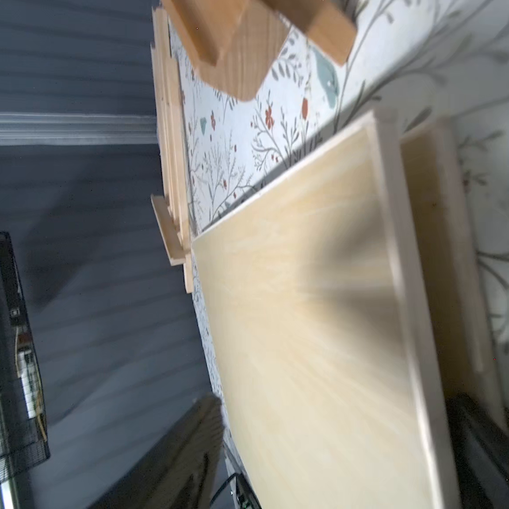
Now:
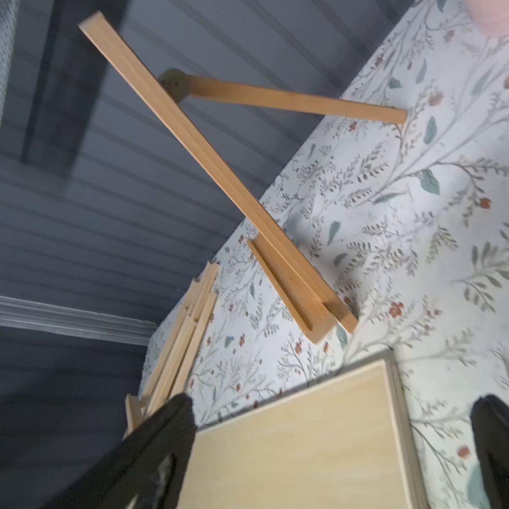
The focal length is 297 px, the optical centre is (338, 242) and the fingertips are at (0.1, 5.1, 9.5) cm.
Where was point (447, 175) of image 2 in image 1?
out of view
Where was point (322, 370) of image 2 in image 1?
[302, 150]
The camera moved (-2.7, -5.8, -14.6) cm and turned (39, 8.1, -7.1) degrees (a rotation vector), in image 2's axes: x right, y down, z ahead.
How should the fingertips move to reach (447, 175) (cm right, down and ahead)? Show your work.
Same point in image 1: out of view, so can't triangulate
Depth by eye ~ 26.2 cm
Right of the camera ~ 9.7 cm
Down from the camera ~ -5.5 cm
Offset = (right, down, depth) - fingertips = (9.7, -5.5, 26.2) - (0.1, 5.1, 9.5) = (9.6, -10.6, 16.7) cm
Between the fingers? no
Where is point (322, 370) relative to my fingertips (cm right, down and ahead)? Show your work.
Same point in image 1: (302, 150)
Lens distortion: small
Without the rotation = (302, 150) rotated by (-39, -8.1, 7.1) degrees = (254, 354)
Shift in x = 254 - 322 = -68 px
Pixels from centre = 254 - 338 = -84 px
Depth = (focal length * move right - pixels from centre * move ahead) / shift = (297 * (-2.7) - (-84) * (-14.6)) / (-68) = (-801.9 - 1226.4) / (-68) = -2028.3 / (-68) = 29.8 cm
Right of the camera ~ -1.6 cm
Down from the camera ~ 12.0 cm
Offset = (right, down, depth) - fingertips = (-1.6, 12.0, 29.8) - (0.1, 5.1, 9.5) = (-1.7, 6.9, 20.3) cm
Between the fingers? no
